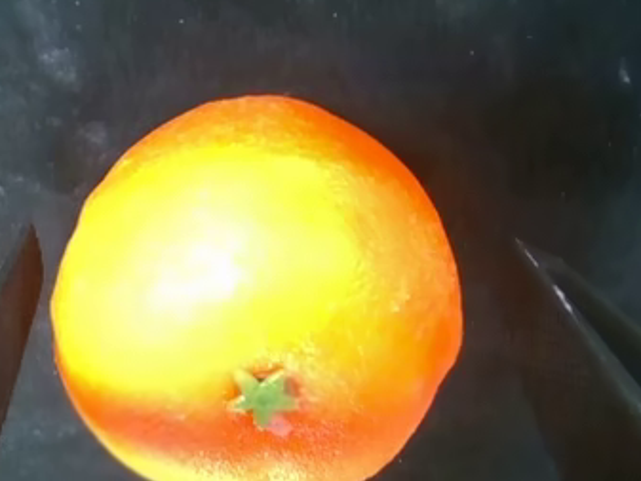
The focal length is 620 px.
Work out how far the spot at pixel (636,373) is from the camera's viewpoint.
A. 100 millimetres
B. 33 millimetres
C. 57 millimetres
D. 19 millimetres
A. 100 millimetres
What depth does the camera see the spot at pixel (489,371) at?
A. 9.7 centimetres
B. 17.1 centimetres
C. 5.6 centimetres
B. 17.1 centimetres
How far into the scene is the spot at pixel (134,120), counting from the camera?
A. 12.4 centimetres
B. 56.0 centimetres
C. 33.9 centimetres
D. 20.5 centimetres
A. 12.4 centimetres
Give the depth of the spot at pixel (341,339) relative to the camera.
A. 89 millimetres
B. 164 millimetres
A. 89 millimetres
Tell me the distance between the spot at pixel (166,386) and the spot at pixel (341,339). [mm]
26 millimetres.
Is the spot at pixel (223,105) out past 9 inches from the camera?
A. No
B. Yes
A. No
